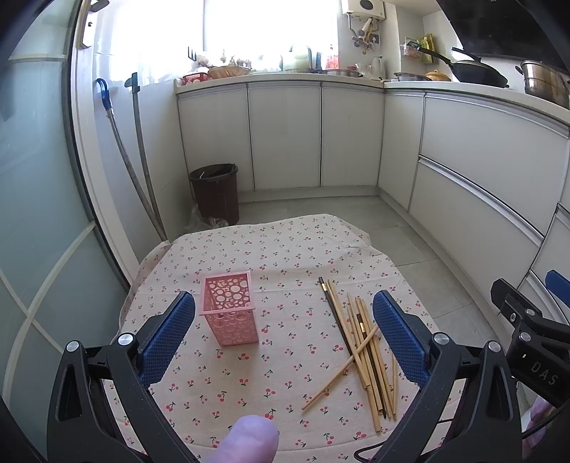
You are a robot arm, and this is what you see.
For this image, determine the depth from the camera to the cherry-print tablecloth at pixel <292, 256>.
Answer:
19.8 inches
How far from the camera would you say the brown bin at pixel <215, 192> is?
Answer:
39.2 inches
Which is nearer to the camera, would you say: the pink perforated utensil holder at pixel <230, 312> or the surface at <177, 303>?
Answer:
The surface at <177, 303>
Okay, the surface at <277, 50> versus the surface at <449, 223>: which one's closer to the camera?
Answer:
The surface at <449, 223>
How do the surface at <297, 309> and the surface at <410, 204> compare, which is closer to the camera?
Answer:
The surface at <297, 309>
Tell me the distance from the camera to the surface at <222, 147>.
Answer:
44.9 inches
